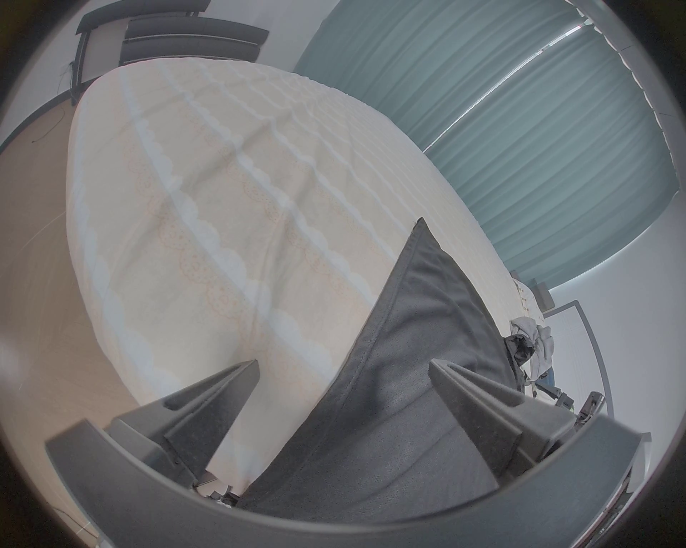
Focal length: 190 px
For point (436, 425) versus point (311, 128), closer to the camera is point (436, 425).
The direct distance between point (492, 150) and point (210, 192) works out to 67.9 in.
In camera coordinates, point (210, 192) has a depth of 4.7 in.
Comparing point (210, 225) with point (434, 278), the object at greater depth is point (434, 278).
